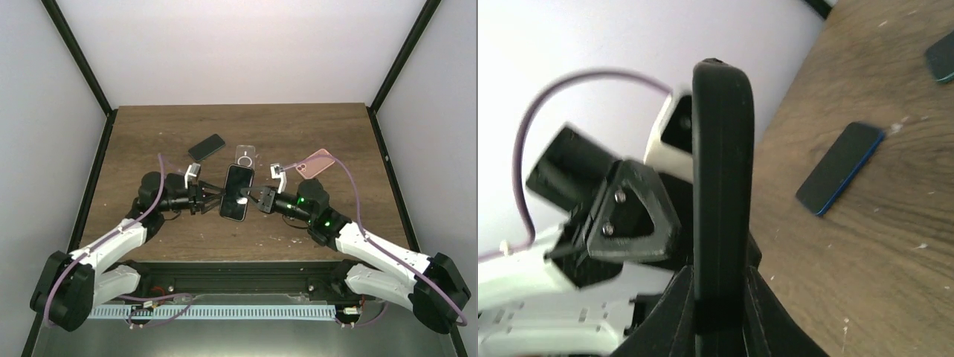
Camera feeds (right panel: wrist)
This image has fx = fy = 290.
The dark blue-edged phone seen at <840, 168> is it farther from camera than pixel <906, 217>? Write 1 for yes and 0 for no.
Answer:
1
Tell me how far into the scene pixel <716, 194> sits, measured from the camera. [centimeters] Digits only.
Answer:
6.2
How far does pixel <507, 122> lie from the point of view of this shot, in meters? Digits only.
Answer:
0.594
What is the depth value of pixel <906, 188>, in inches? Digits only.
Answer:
12.7
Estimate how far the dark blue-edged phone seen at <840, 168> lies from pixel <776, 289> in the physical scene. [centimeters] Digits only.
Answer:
19.7
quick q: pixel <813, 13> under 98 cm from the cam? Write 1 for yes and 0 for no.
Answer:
1
